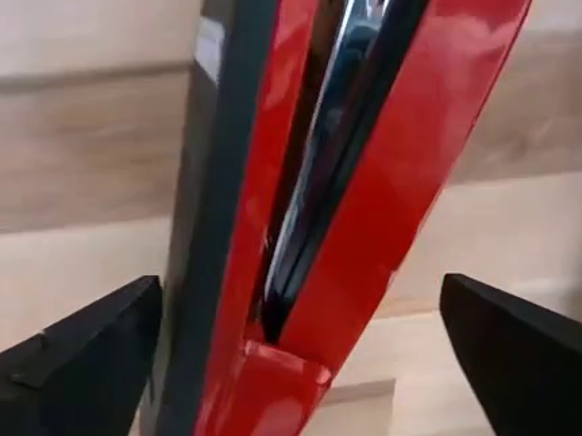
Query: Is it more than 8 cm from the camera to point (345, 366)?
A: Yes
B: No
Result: A: Yes
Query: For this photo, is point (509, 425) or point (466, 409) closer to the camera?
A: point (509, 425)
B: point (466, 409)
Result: A: point (509, 425)
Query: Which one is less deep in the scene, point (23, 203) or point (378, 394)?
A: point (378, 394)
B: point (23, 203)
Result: B: point (23, 203)
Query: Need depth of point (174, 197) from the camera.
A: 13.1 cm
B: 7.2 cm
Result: A: 13.1 cm
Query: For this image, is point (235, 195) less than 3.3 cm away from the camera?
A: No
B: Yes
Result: A: No
